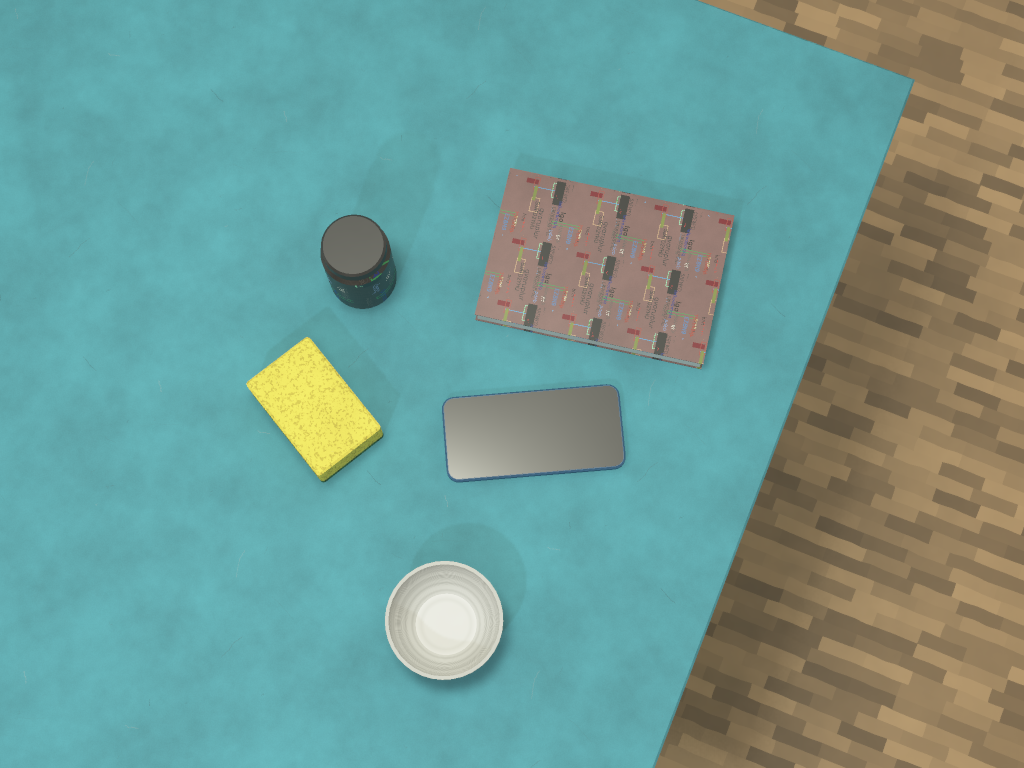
Using depth, how far is the spot at x=13, y=70 from the book near x=605, y=268?
A: 0.6 m
B: 1.0 m
=> A: 0.6 m
Compute the depth of the book near x=605, y=268 in camera coordinates.
A: 1.6 m
B: 0.7 m
=> A: 1.6 m
Given the jar near x=358, y=261 and the spot at x=911, y=763, return the one closer to the camera.
A: the spot at x=911, y=763
B: the jar near x=358, y=261
=> B: the jar near x=358, y=261
Which of these is closer to the viewer: the sponge near x=315, y=409 or the spot at x=773, y=609?
A: the spot at x=773, y=609
B: the sponge near x=315, y=409
=> B: the sponge near x=315, y=409
